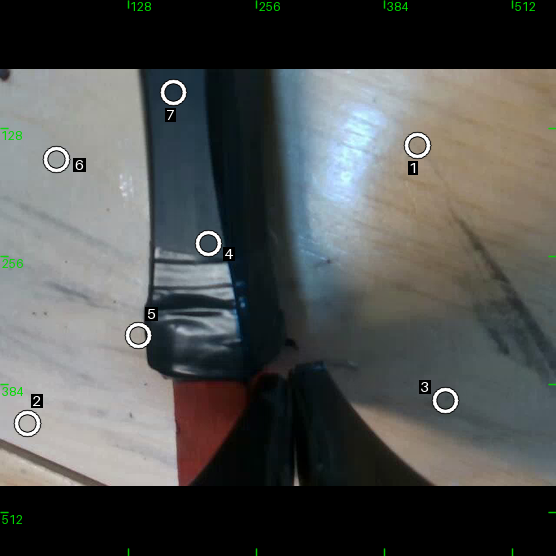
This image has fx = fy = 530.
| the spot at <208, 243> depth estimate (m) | 0.11 |
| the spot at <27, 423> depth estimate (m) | 0.17 |
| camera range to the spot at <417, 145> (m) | 0.12 |
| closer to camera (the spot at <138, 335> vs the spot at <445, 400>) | spot at <445, 400> |
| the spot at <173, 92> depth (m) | 0.10 |
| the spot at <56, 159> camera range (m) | 0.14 |
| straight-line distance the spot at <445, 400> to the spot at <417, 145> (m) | 0.06 |
